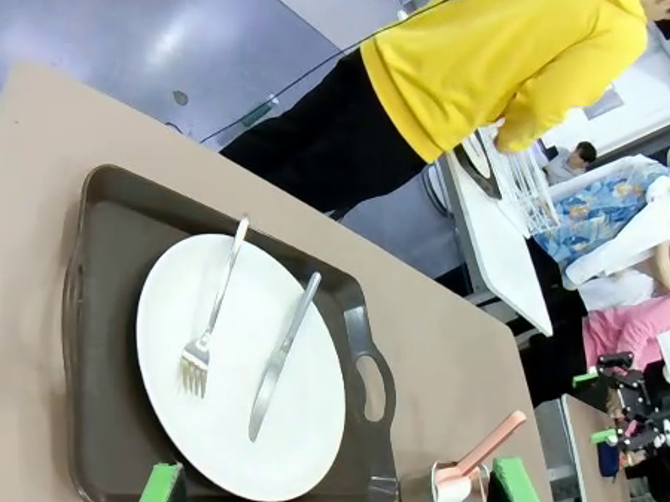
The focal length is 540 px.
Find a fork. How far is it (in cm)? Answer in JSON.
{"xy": [194, 358], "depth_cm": 45.0}
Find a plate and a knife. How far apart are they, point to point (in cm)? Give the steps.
Plate: pixel (291, 458), depth ≈ 49.5 cm
Knife: pixel (277, 361), depth ≈ 52.8 cm
Difference in the image plane ≈ 9.0 cm
Depth difference = 52.8 − 49.5 = 3.3 cm
Total distance = √(difference in the image plane² + depth difference²) = √(9.0² + 3.3²) = 9.6 cm
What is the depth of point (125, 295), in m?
0.426
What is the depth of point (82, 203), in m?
0.399
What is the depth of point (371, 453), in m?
0.616
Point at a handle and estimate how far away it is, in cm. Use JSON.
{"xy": [244, 224], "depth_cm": 52.0}
